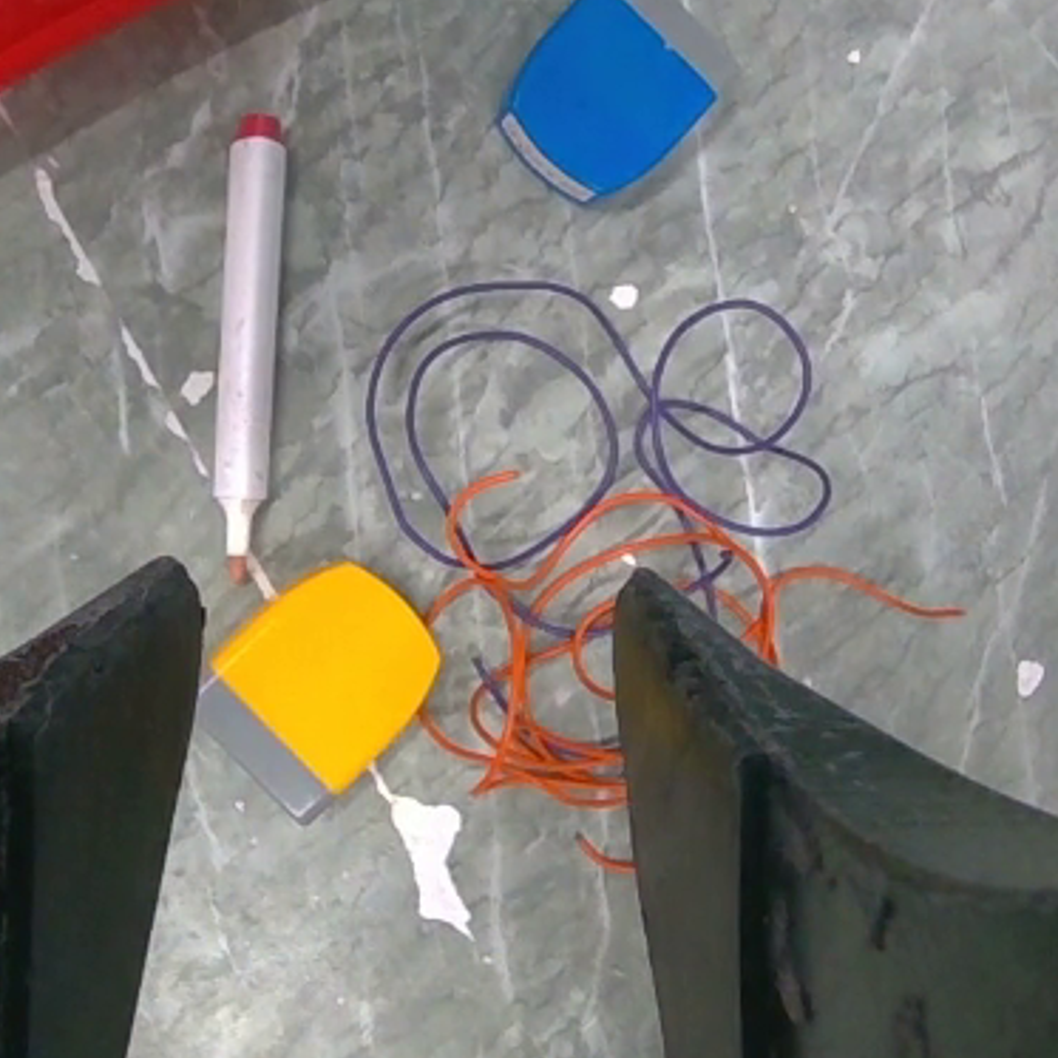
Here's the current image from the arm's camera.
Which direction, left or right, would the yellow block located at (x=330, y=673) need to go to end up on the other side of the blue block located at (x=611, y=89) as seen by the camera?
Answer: Right.
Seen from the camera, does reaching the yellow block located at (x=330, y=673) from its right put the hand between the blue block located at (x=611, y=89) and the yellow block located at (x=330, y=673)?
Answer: Yes.
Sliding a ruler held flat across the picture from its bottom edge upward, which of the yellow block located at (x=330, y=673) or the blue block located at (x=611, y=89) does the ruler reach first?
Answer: The yellow block.
